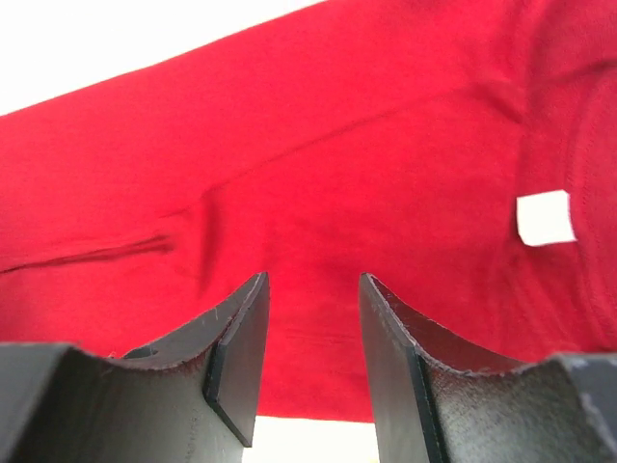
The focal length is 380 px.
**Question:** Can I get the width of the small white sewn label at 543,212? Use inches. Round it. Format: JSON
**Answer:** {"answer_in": 1}

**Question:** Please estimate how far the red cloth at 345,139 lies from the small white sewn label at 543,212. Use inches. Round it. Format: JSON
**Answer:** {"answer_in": 4}

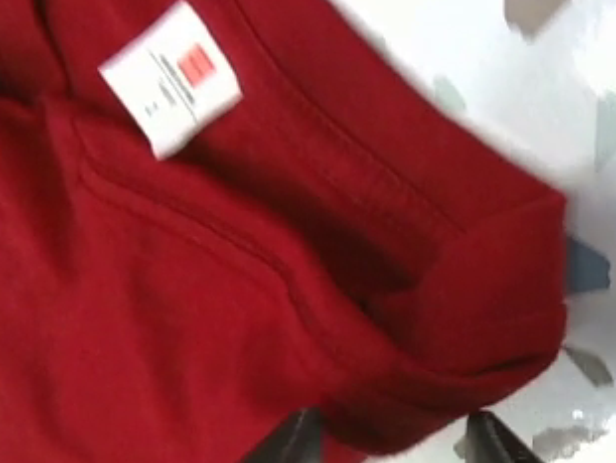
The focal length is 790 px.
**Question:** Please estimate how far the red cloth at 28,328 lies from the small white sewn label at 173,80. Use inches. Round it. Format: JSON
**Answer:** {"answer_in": 3}

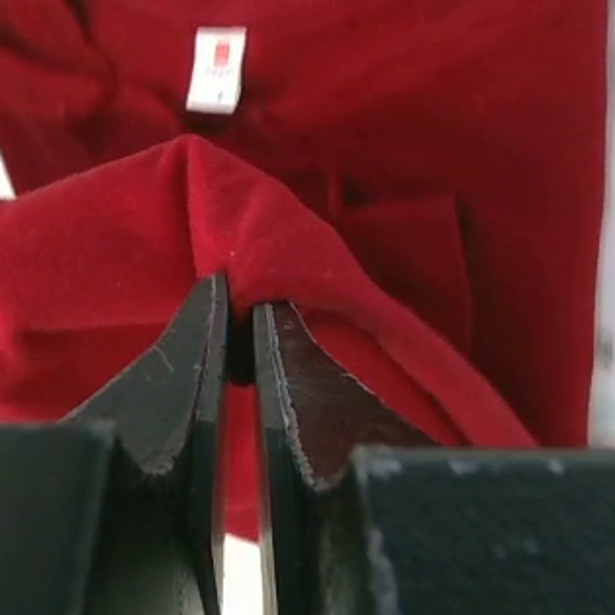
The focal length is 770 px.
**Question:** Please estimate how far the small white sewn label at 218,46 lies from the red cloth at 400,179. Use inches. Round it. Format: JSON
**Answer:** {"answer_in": 3}

